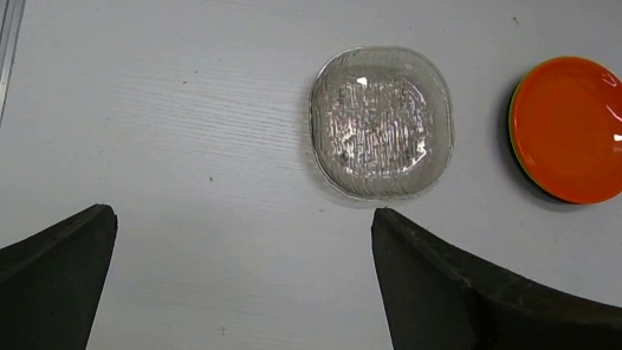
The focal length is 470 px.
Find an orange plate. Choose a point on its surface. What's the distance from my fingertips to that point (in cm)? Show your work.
Where the fingertips would meet: at (240, 217), depth ~ 14.9 cm
Orange plate: at (575, 114), depth ~ 48.8 cm
Ahead = object depth - fingertip depth = 48.8 - 14.9 = 33.9 cm
Right of the fingertips ~ 34.3 cm
Down from the fingertips ~ -7.1 cm
Straight-line distance = sqrt(ahead**2 + right**2 + down**2) = sqrt(33.9**2 + 34.3**2 + (-7.1)**2) = 48.7 cm
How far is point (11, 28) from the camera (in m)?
0.435
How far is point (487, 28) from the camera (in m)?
0.498
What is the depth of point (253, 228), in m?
0.435
